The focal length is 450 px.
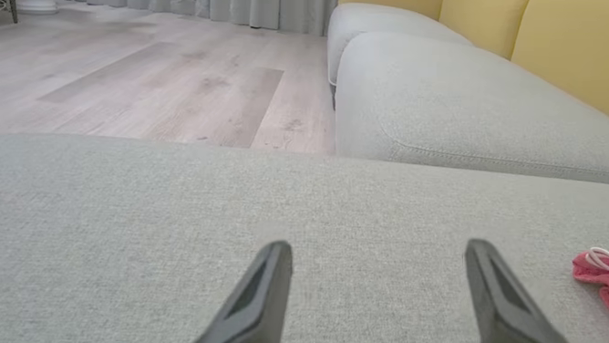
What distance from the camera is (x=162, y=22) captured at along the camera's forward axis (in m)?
3.273

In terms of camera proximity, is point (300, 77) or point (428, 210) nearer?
point (428, 210)

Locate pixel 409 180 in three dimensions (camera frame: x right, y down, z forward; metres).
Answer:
(0.097, 0.008, 0.403)

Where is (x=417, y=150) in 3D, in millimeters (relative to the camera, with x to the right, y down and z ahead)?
(159, -31, 622)

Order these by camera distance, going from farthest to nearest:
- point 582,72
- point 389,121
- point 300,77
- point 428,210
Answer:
1. point 300,77
2. point 582,72
3. point 389,121
4. point 428,210

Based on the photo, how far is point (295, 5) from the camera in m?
3.615

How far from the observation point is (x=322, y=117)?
5.872 ft

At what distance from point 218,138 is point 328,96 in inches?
29.65

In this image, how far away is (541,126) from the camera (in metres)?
0.686

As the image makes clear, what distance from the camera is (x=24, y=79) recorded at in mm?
1820

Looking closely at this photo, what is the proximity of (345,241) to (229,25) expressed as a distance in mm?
3476

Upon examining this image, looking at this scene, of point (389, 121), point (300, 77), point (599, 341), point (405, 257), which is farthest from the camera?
point (300, 77)

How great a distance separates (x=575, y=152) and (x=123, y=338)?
0.659 m

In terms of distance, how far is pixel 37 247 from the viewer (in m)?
0.273

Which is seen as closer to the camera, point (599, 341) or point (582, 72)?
point (599, 341)

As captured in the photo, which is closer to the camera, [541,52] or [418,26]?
[541,52]

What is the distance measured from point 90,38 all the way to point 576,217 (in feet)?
8.814

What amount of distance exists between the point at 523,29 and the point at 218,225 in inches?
61.85

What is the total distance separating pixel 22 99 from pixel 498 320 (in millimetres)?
1831

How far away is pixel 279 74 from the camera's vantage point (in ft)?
7.718

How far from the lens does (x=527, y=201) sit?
0.374 m

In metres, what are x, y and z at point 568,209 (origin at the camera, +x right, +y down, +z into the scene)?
(0.231, 0.032, 0.360)

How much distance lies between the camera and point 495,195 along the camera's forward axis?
1.238ft
